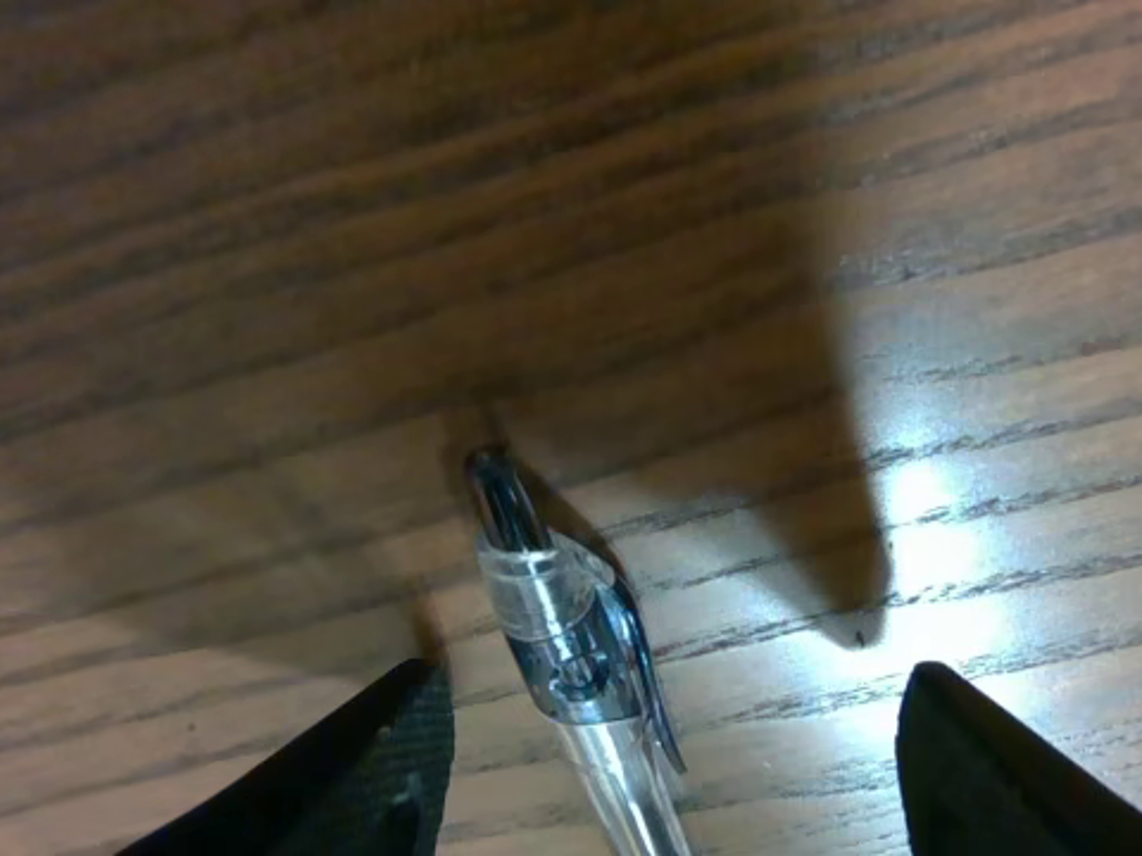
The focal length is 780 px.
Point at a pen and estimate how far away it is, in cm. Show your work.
Pixel: (565, 605)
Edge pixels: (523, 678), (641, 626)
Size in pixels = √((641 − 523)² + (678 − 626)²) = 129 px
Actual size ≈ 1.5 cm
Depth = focal length × actual size ÷ size in pixels = 780 × 1.5 ÷ 129 = 9.1 cm
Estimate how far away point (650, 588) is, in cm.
9.4
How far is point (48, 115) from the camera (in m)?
0.06
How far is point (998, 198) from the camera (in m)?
0.07
